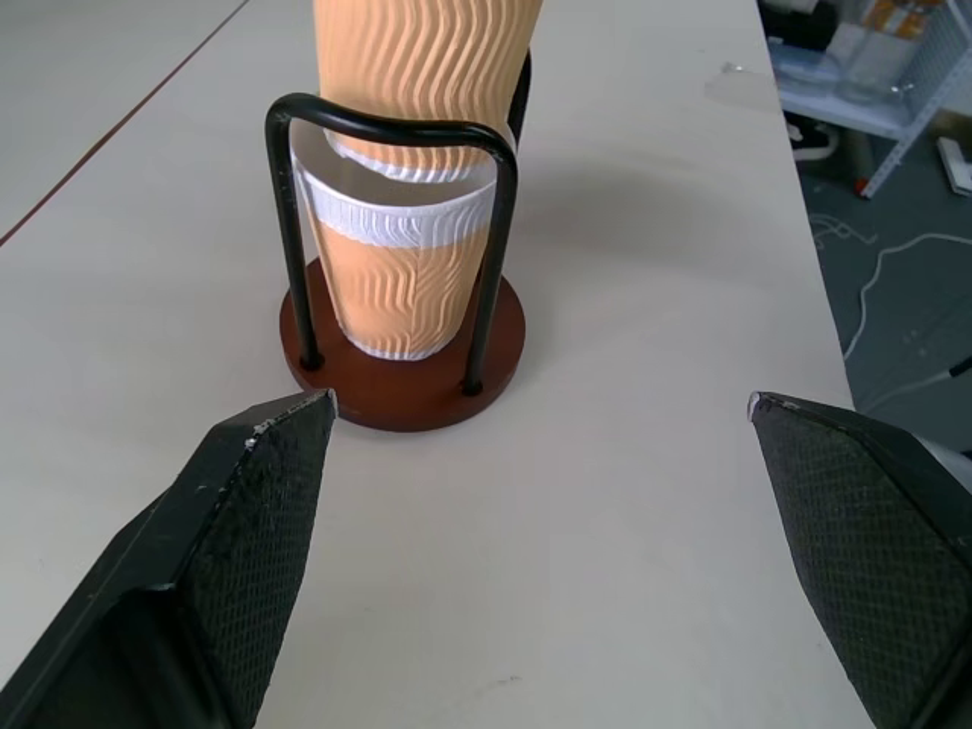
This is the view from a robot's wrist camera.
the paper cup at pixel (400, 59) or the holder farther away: The holder
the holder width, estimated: 6.9 cm
